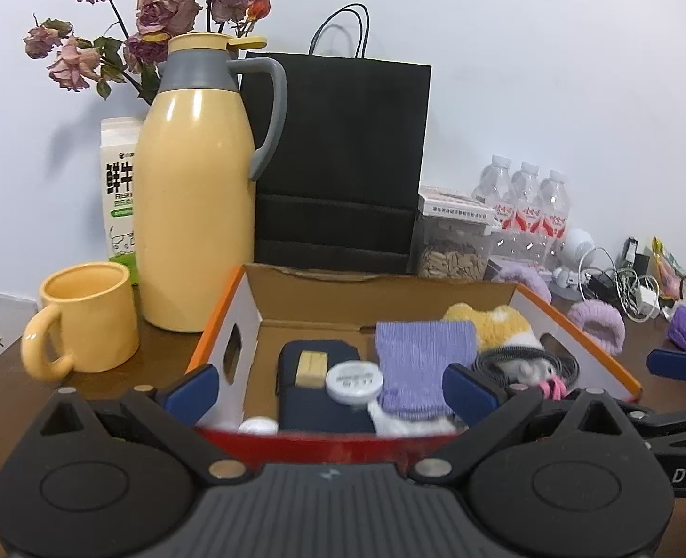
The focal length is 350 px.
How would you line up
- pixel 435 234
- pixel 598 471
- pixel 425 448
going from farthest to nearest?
pixel 435 234 → pixel 425 448 → pixel 598 471

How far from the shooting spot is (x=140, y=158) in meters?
0.289

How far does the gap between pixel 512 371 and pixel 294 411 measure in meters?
0.178

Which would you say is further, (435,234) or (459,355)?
(435,234)

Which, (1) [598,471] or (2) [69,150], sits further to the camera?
(2) [69,150]

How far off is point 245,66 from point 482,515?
37.0 centimetres

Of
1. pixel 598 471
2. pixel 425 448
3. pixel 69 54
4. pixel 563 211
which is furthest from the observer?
pixel 563 211

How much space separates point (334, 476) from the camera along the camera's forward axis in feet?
0.189

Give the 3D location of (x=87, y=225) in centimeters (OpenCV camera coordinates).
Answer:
(-50.4, -10.7, 55.7)

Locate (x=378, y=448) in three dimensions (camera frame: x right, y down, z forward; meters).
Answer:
(0.018, 0.083, 0.157)

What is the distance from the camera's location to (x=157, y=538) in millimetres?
37

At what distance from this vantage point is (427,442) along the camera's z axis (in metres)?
0.158

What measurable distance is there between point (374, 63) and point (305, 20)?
18.2 cm

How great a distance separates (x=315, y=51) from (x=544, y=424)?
0.577m

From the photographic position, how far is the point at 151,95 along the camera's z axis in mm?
381

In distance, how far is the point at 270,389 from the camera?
0.923ft

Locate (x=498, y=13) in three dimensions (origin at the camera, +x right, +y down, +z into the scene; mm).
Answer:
(284, -474, 449)

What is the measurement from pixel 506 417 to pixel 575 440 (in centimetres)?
2.1

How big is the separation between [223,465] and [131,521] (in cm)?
2.3

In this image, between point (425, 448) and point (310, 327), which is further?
point (310, 327)

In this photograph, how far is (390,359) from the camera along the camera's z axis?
0.293m

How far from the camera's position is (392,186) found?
45.0 cm

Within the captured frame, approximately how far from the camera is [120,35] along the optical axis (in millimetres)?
423
